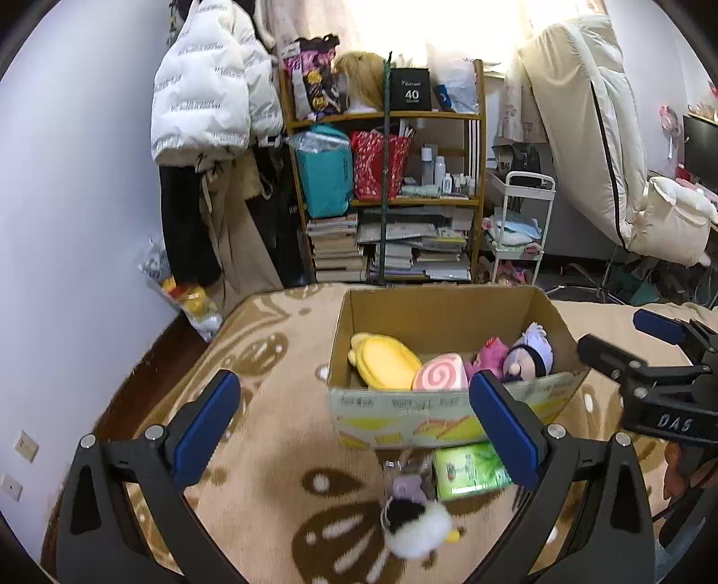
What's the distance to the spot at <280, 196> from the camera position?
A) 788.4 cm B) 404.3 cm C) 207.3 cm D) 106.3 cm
D)
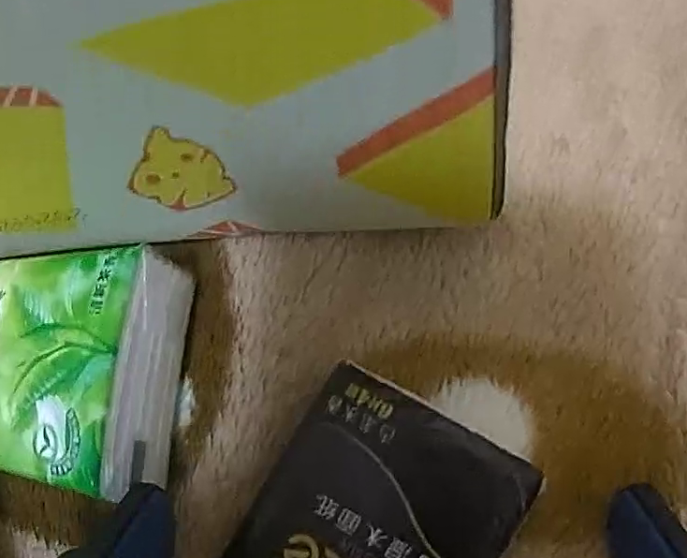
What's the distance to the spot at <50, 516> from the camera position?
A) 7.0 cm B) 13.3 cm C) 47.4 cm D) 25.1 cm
B)
